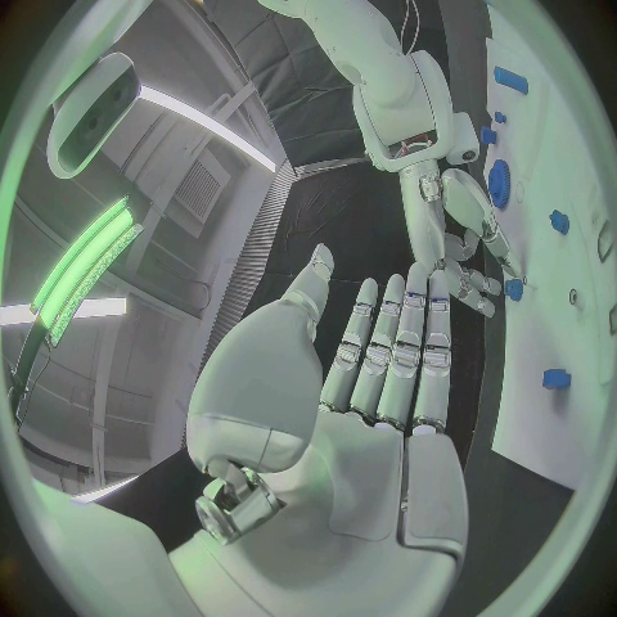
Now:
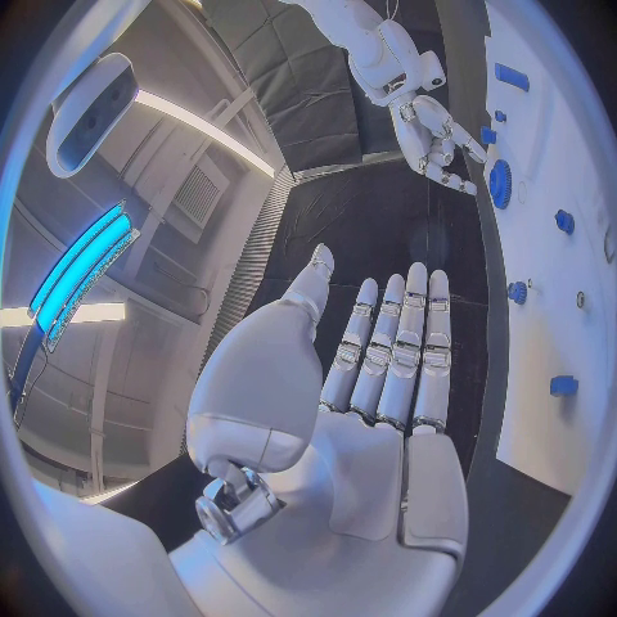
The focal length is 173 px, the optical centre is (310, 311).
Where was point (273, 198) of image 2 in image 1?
[274, 193]
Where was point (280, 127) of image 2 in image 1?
[282, 122]
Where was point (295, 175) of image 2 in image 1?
[296, 170]
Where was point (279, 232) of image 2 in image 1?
[280, 226]
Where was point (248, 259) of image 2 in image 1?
[249, 253]
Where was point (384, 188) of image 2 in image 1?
[386, 184]
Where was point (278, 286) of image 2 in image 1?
[279, 281]
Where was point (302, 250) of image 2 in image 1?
[303, 245]
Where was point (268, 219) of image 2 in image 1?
[269, 213]
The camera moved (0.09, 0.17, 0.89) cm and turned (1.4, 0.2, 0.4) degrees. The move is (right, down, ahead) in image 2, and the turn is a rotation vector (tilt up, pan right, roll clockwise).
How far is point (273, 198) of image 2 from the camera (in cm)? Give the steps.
Same point in image 1: (274, 193)
Lens distortion: too large to triangulate
Estimated depth ≈ 152.7 cm
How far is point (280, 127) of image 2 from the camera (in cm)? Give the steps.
Same point in image 1: (282, 122)
Lens distortion: too large to triangulate
Estimated depth ≈ 95.7 cm
